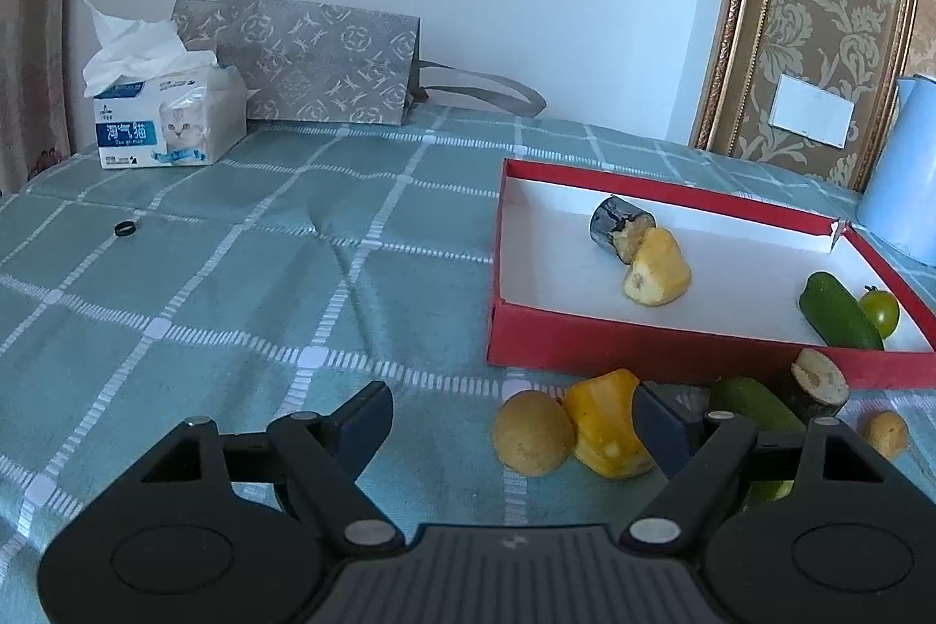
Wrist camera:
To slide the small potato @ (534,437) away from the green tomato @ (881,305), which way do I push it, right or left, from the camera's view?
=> Left.
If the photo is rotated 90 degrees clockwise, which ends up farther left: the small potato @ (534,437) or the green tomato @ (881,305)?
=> The small potato.
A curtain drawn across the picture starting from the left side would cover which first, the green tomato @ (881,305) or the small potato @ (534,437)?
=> The small potato.
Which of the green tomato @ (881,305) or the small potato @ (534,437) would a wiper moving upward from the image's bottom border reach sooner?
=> The small potato.
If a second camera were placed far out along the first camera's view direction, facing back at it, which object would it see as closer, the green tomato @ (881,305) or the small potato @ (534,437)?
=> The green tomato.
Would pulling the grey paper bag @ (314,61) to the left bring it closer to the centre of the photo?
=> No.
